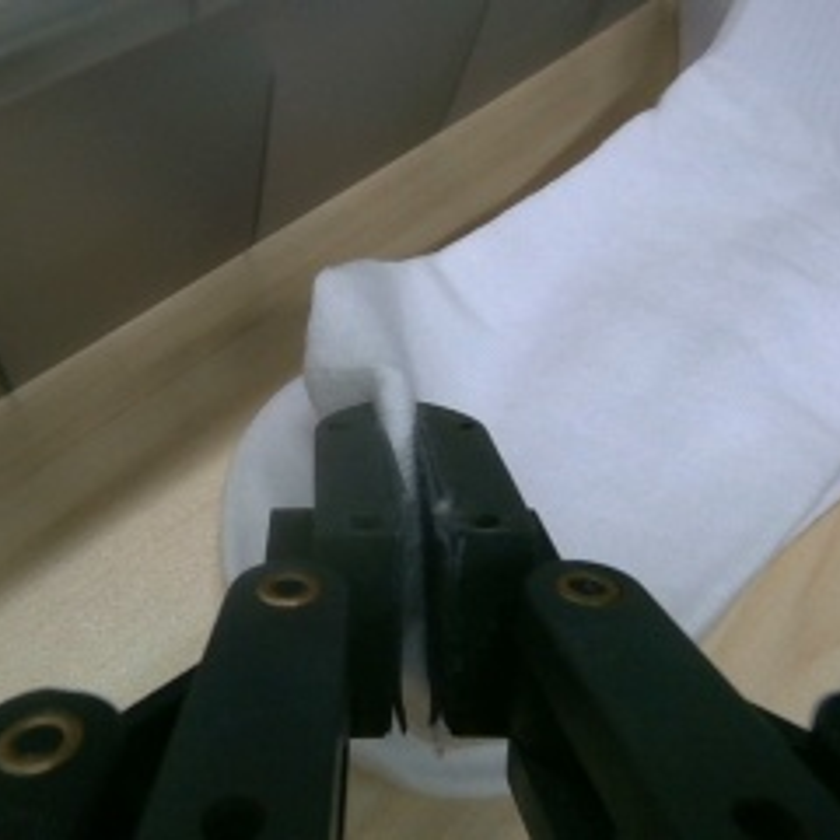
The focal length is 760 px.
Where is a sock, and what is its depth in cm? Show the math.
Position in the image: (715, 323)
Edge pixels: (559, 179), (793, 536)
Size in the image = √((793 − 559)² + (536 − 179)²) = 427 px
True size ≈ 8.6 cm
Distance = focal length × true size ÷ size in the image = 760 × 8.6 ÷ 427 = 15.3 cm
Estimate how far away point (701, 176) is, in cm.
17.1
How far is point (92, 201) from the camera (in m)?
0.12
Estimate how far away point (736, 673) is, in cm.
13.2
